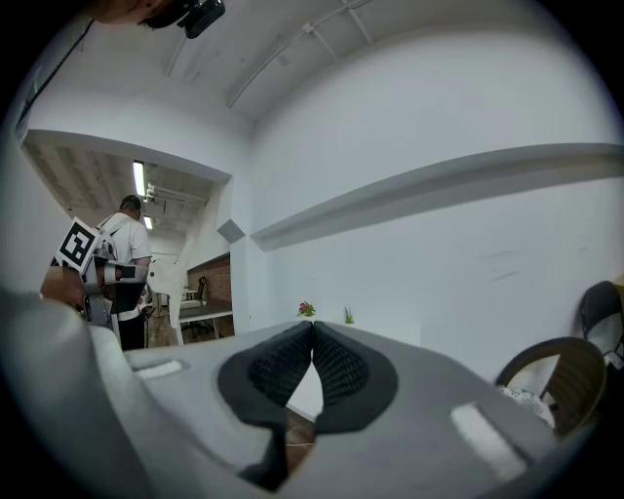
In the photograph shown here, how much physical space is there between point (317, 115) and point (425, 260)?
1.264m

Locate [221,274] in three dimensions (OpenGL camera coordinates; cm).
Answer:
(-150.2, -43.3, -215.7)

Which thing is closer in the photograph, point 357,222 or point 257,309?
point 357,222

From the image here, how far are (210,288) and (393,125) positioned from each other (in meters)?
3.524

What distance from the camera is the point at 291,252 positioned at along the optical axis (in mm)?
1175

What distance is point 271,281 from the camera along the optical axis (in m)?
1.299

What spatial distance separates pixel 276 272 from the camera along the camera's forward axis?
4.164 feet

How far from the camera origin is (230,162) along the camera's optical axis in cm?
135.9

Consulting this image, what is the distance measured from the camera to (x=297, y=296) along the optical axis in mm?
1093

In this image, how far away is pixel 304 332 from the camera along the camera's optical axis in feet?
0.324

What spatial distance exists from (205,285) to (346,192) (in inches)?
138.36

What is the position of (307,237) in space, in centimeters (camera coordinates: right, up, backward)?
(-4.6, 7.8, -108.6)

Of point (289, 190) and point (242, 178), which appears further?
point (242, 178)

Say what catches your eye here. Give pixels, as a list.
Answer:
- table [390, 335]

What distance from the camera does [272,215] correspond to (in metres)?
1.110

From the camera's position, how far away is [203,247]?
2.684 m

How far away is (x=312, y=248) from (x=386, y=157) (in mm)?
723

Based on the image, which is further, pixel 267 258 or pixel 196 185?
pixel 196 185
